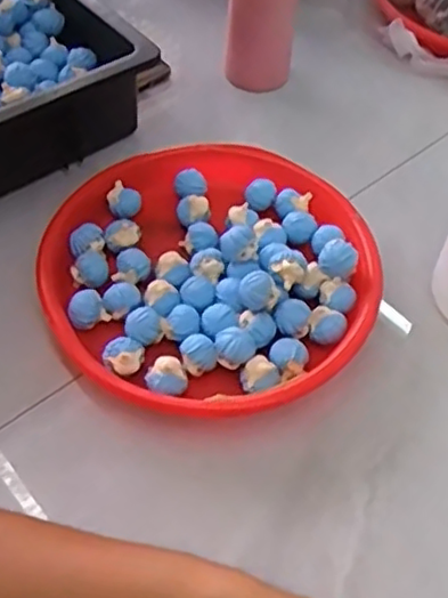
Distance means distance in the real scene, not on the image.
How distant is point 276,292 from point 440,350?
12.9 centimetres

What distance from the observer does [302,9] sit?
0.808 meters

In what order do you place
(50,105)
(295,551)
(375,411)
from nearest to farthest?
(295,551), (375,411), (50,105)

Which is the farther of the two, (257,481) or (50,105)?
(50,105)

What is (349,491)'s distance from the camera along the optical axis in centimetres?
46.4

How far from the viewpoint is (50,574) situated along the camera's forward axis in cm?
37.2

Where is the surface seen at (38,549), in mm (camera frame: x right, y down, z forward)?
(-96, 129, 378)

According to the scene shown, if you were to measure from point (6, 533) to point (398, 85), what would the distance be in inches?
22.80

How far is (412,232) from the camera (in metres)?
0.593

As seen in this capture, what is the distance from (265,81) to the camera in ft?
2.263

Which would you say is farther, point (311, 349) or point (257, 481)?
point (311, 349)

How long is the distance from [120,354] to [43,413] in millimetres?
66

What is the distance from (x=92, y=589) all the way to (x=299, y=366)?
0.198 meters

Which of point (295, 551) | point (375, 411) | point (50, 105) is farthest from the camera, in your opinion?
point (50, 105)

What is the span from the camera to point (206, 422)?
469 mm

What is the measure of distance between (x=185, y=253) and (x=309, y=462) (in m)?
0.195

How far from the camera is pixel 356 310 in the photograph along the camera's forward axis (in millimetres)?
524

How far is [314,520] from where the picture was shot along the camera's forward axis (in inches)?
17.86

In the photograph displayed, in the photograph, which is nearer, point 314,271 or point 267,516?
point 267,516

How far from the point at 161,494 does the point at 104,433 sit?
0.058 m

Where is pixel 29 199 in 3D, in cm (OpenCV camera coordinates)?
(-16.8, -8.6, 60.7)

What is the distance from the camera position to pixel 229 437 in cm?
46.7

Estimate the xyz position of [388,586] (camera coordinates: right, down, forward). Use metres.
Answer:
(0.097, 0.168, 0.436)
